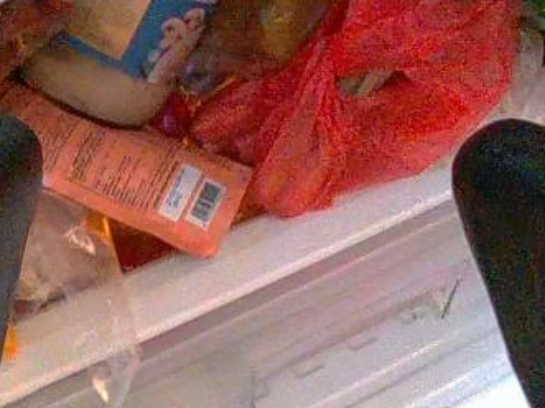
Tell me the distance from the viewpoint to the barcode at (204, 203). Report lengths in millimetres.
314 mm
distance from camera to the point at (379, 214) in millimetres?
356 mm
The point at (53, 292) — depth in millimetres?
307 mm
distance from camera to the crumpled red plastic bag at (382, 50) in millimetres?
302 mm
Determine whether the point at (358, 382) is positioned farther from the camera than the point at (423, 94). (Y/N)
Y
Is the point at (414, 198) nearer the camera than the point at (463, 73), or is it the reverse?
The point at (463, 73)
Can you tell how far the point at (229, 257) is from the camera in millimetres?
333 mm
